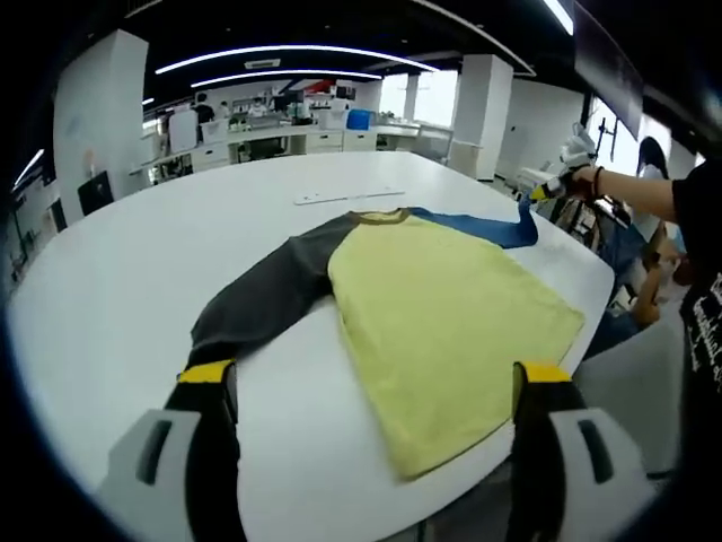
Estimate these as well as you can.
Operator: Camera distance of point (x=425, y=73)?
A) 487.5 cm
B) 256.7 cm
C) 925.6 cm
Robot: A)
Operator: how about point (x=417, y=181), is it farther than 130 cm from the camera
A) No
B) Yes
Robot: A)
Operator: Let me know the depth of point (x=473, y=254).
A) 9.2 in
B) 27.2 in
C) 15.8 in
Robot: C)
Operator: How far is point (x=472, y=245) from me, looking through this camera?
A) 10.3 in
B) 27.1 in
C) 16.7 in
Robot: C)
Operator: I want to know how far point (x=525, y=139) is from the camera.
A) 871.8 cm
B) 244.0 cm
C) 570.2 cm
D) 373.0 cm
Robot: D)
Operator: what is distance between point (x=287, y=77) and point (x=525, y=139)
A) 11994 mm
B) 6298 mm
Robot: B)
